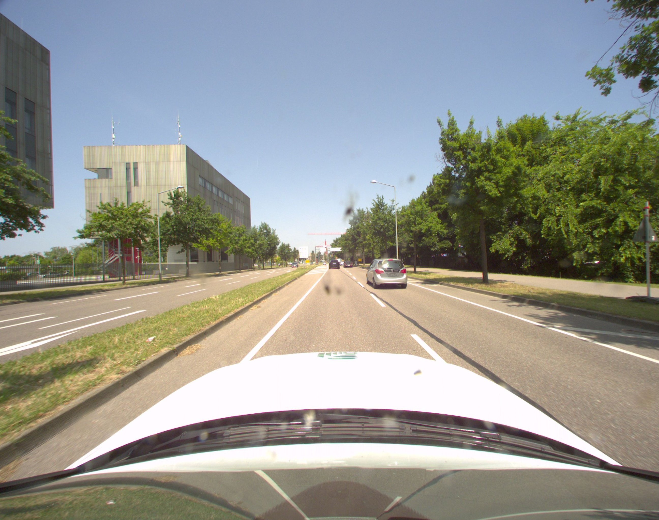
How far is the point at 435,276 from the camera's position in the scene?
58.1 ft

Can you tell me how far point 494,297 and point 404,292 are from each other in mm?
3433

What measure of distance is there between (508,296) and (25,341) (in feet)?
43.6

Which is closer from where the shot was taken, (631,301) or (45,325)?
(45,325)

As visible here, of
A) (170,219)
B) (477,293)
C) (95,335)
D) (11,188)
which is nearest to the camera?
(95,335)

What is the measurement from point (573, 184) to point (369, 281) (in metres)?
14.4

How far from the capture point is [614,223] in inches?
502

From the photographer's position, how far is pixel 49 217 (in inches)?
602

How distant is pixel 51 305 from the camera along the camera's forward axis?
38.2 ft

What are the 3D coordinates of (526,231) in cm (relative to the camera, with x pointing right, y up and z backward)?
(1378, 188, -1763)

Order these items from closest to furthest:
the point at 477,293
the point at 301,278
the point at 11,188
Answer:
the point at 477,293
the point at 11,188
the point at 301,278

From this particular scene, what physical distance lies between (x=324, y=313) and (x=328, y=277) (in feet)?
47.6

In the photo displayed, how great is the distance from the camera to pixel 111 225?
19897 mm

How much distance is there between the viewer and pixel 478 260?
27869mm

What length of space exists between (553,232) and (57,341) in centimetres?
2172

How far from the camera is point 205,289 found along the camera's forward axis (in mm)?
14843

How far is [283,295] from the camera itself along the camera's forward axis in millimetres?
10794

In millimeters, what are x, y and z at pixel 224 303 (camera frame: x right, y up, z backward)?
(-3440, -1385, -7712)

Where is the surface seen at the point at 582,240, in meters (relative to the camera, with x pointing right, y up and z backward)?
(14.47, 1.07, -14.33)

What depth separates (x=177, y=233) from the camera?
31759 millimetres

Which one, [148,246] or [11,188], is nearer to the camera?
[11,188]

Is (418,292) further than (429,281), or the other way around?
(429,281)

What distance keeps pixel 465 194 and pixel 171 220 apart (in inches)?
1182
